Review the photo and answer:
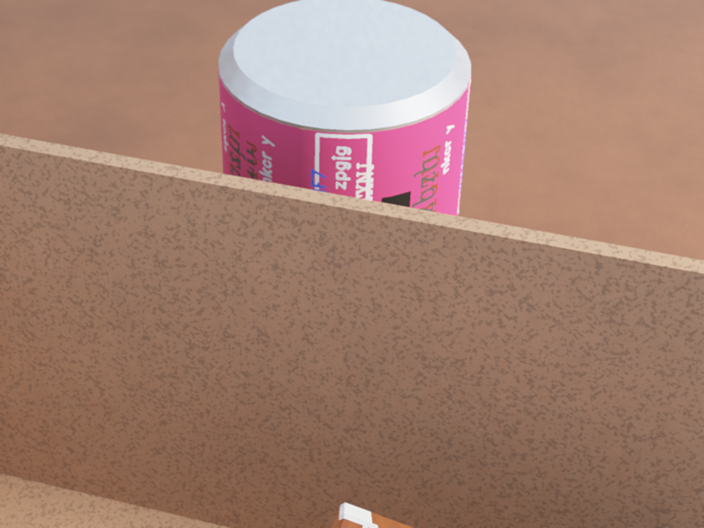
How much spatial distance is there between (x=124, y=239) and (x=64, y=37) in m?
0.304

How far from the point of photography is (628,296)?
28.3 cm

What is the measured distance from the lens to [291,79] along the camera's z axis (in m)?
0.329

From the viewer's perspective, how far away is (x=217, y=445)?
1.144 feet

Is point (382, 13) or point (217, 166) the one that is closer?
point (382, 13)

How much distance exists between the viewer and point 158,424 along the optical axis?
1.148 feet

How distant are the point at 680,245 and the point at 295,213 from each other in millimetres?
229

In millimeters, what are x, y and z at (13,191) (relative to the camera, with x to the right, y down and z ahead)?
(-81, -17, 313)

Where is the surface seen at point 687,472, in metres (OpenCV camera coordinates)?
(0.079, 0.049, 0.309)

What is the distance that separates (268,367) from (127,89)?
264 millimetres

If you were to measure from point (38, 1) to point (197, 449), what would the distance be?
335 mm

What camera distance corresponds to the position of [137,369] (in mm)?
339

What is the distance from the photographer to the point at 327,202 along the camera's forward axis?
291 mm

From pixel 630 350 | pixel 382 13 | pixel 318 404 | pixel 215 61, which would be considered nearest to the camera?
pixel 630 350

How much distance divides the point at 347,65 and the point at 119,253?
7.5cm

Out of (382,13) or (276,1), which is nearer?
(382,13)

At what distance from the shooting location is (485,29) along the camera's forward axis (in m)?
0.607

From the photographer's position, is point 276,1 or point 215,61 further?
point 276,1

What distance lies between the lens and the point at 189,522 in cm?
36.9

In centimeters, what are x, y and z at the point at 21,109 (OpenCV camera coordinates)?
(-13.6, -6.4, 54.3)

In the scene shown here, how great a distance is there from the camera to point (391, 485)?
340mm

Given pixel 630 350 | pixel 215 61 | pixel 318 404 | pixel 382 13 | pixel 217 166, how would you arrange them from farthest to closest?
pixel 215 61 → pixel 217 166 → pixel 382 13 → pixel 318 404 → pixel 630 350

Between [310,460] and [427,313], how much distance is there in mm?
64
